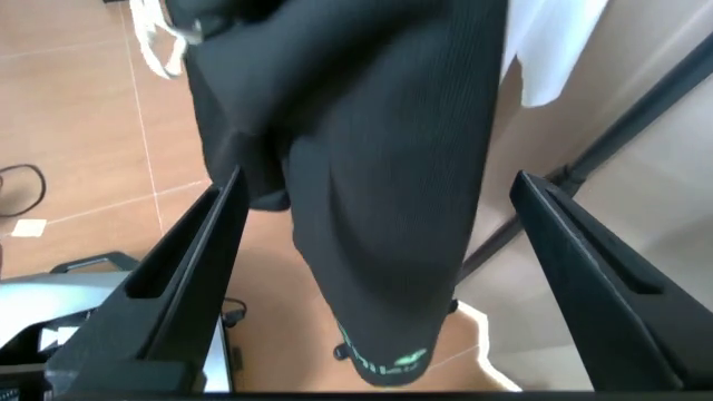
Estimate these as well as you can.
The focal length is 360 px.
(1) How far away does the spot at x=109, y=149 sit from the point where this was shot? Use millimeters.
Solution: 1253 mm.
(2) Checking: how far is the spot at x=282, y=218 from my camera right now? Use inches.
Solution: 48 in.
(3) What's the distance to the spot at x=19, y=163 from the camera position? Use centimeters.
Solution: 118 cm.
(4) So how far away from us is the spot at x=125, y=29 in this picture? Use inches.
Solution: 62 in.
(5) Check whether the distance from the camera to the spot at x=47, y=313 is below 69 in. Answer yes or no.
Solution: Yes.
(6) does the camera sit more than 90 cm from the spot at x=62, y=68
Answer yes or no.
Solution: Yes.
